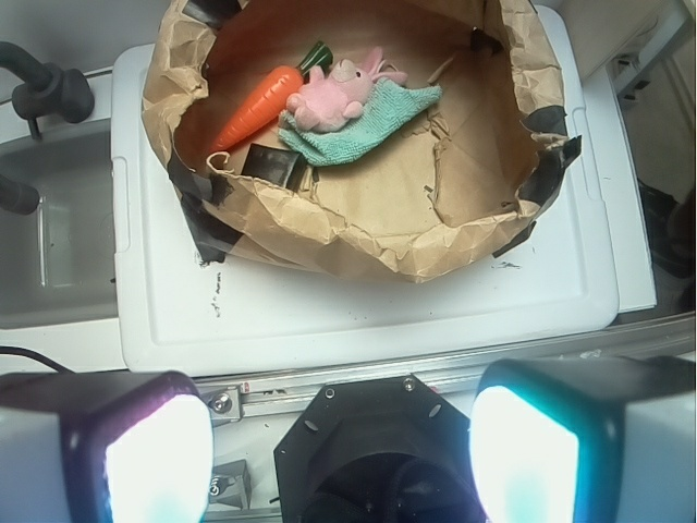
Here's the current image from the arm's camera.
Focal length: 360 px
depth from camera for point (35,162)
32.0 cm

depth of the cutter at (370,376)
not found

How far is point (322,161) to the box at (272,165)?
3.9 cm

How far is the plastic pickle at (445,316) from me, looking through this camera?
no plastic pickle visible

